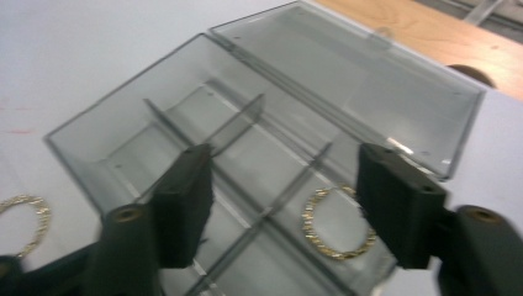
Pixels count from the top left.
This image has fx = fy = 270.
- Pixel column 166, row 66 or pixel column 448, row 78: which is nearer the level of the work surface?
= pixel column 448, row 78
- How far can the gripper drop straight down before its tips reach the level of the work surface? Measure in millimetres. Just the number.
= 71
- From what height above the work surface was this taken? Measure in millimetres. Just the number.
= 172
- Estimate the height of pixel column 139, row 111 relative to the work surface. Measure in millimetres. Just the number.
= 18
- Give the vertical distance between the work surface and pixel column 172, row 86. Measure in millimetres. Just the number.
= 20
